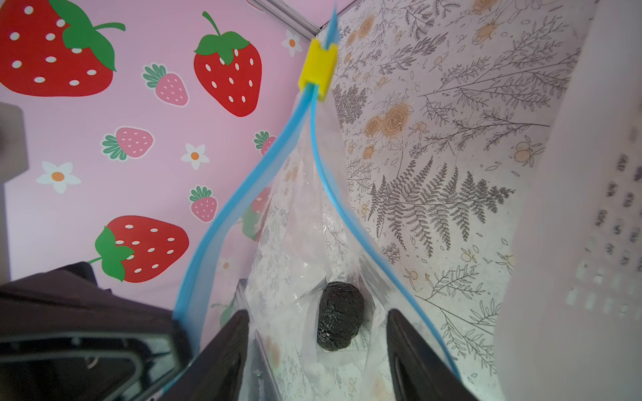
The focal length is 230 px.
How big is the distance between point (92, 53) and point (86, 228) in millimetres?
353

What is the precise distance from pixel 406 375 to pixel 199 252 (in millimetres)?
83

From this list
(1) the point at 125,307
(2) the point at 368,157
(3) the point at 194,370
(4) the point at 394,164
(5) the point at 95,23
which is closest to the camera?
(3) the point at 194,370

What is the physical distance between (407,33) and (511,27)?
0.472ft

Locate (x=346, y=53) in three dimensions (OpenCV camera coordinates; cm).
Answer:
(5.9, -26.8, 45.5)

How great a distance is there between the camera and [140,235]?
0.563m

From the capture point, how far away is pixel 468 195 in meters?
0.213

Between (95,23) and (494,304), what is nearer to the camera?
(494,304)

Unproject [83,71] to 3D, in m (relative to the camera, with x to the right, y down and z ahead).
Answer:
(-0.481, -0.239, 0.461)

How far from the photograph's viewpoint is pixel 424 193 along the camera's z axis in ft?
0.823

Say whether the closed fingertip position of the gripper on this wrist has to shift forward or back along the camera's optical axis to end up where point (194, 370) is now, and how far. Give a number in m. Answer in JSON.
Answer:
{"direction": "back", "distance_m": 0.031}

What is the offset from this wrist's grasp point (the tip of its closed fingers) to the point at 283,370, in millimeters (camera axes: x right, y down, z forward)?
(-61, 248, 314)

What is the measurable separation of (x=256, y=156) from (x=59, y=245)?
1.555 ft

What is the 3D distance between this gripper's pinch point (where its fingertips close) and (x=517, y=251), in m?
0.090

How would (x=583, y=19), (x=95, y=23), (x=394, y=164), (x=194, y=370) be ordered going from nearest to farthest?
(x=194, y=370)
(x=583, y=19)
(x=394, y=164)
(x=95, y=23)

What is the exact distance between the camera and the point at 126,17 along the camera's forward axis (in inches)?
18.76

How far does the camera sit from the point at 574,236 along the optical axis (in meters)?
0.087

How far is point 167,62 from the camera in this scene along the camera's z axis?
0.523 m

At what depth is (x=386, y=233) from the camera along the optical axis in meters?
0.283

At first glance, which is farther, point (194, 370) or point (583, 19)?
point (583, 19)

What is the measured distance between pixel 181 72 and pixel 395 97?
51.0 cm

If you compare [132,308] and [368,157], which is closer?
[132,308]

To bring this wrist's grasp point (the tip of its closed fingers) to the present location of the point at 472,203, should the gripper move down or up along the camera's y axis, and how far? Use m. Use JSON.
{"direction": "up", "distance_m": 0.043}

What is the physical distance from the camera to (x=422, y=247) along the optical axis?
0.240 metres

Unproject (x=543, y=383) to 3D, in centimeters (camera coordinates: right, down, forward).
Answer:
(8.3, 6.5, 8.3)

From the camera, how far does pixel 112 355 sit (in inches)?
2.91
